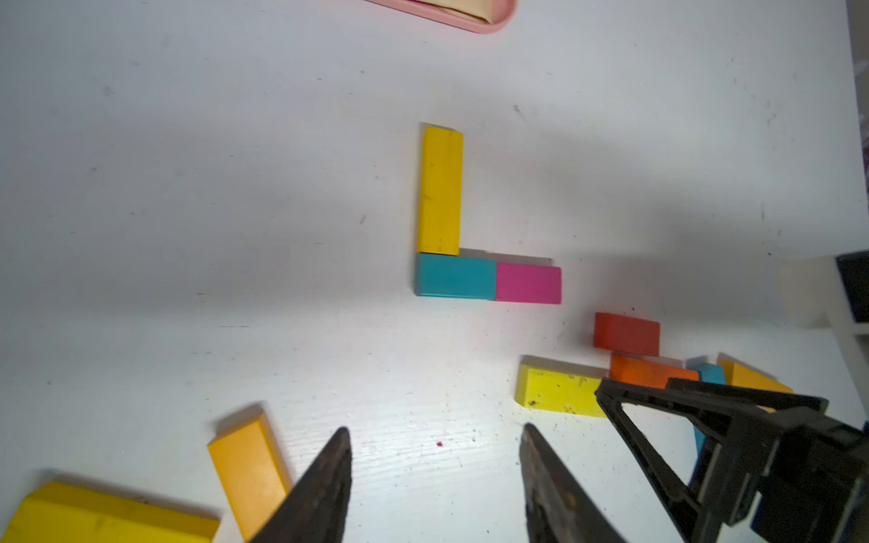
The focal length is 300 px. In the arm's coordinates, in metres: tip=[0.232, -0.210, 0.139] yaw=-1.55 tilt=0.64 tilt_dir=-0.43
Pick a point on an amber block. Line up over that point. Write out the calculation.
Amber block: pixel (249, 466)
Where the gripper would land: (378, 360)
Offset right in the picture ≈ -0.075 m
Offset up in the picture ≈ -0.051 m
Picture right, in the arm's axes = (cos(yaw), sin(yaw)) = (cos(-1.55), sin(-1.55)) = (0.021, -1.000)
Picture up, in the arm's axes = (-sin(yaw), cos(yaw)) = (1.000, 0.021)
Move = offset right × picture right + offset up × picture up = -0.075 × (0.021, -1.000) + (-0.051) × (1.000, 0.021) = (-0.053, 0.074) m
Target = tip + move = (0.232, -0.210) + (-0.053, 0.074) = (0.179, -0.136) m
Length of the move = √((-0.053)² + 0.074²) = 0.091 m
Already lined up (within 0.02 m)? 0.091 ≥ 0.02, so no
